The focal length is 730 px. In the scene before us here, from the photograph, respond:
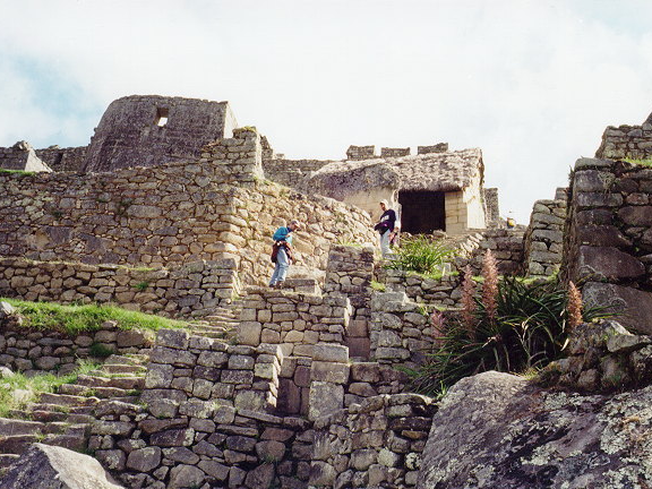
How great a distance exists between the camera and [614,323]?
4.81 meters

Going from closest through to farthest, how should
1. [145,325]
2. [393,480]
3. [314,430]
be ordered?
[393,480] < [314,430] < [145,325]

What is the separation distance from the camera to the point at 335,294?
13054 mm

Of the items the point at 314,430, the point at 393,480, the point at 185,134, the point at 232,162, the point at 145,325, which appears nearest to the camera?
the point at 393,480

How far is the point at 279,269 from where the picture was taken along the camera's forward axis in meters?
13.7

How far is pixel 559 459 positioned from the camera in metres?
4.15

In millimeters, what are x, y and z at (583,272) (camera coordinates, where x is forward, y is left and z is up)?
(7955, -2811, -303)

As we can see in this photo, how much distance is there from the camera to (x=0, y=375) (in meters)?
9.79

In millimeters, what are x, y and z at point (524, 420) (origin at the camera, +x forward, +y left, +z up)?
(4664, -1269, -1125)

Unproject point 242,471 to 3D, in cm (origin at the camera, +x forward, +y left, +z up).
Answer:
(758, 86, -234)

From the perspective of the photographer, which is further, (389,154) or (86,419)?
(389,154)

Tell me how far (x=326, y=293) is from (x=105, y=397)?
16.7ft

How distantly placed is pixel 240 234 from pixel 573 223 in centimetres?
892

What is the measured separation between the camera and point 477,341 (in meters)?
7.24

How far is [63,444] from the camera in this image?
310 inches

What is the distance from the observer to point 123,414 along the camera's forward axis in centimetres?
799

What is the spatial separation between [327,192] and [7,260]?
9.33 meters

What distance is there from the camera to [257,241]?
16.4 m

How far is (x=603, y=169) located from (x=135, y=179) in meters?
11.6

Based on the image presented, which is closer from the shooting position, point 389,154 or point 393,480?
point 393,480

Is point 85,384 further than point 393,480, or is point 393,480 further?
point 85,384

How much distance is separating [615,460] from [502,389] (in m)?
1.34

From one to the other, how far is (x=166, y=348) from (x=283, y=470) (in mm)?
2186
